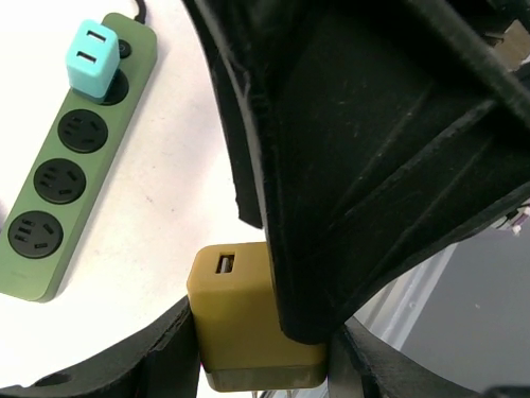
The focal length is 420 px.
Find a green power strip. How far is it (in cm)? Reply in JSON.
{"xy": [27, 264], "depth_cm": 30.6}
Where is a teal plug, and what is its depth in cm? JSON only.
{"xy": [92, 57], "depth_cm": 29.3}
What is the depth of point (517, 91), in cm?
7.1
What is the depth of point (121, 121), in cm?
34.5
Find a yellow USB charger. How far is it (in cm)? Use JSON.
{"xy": [248, 355], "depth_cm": 12.6}
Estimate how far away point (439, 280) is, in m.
0.45
